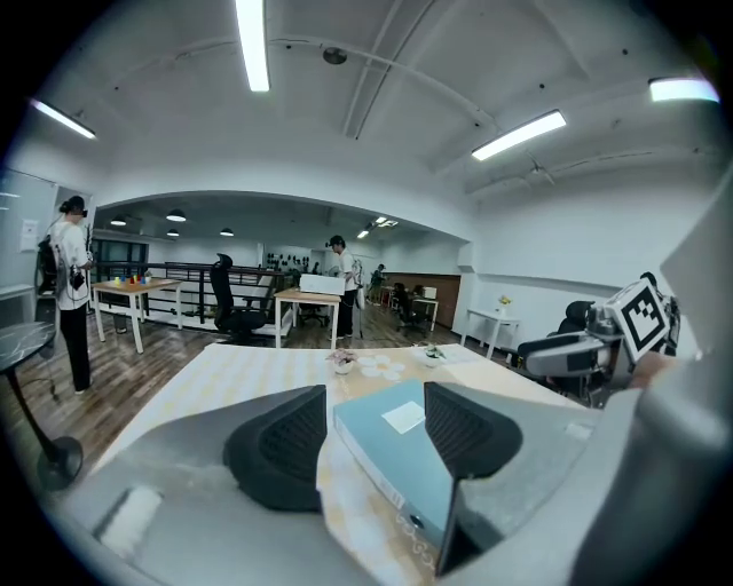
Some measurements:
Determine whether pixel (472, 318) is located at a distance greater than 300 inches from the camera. no
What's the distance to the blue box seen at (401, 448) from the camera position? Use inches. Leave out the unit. 8.6
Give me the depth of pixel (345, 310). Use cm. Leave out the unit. 267.9
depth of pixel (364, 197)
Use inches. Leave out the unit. 95.6
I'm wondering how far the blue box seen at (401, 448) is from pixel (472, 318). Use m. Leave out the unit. 3.753
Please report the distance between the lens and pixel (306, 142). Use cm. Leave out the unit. 199.8
